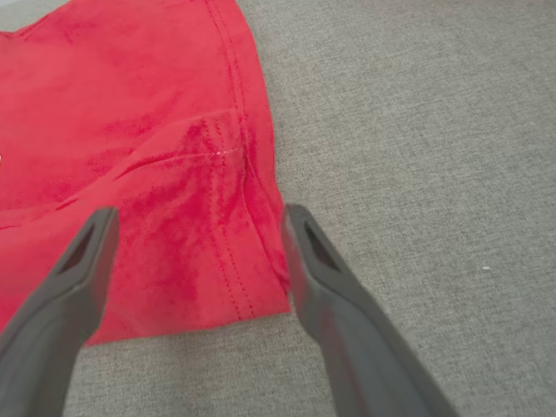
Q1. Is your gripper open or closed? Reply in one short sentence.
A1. My gripper is open.

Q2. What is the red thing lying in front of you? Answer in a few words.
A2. A folded piece of fabric

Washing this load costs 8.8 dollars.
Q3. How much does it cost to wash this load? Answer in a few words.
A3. 8.8 dollars

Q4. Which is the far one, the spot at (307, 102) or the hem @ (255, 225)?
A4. spot at (307, 102)

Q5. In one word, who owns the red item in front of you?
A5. Unknown

